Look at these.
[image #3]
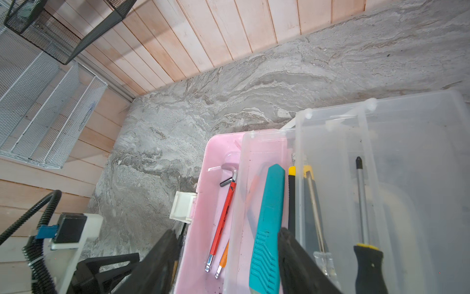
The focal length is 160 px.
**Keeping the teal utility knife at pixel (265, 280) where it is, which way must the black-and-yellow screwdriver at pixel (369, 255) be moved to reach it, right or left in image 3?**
Left

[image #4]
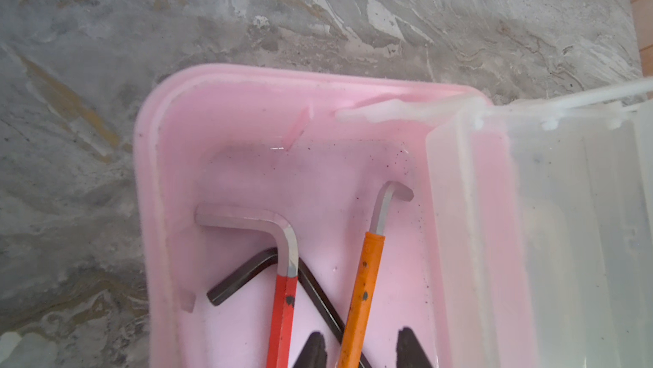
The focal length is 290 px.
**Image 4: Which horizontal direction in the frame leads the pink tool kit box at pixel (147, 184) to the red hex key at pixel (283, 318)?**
Right

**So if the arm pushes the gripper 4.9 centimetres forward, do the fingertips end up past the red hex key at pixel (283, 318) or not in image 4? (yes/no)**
Yes

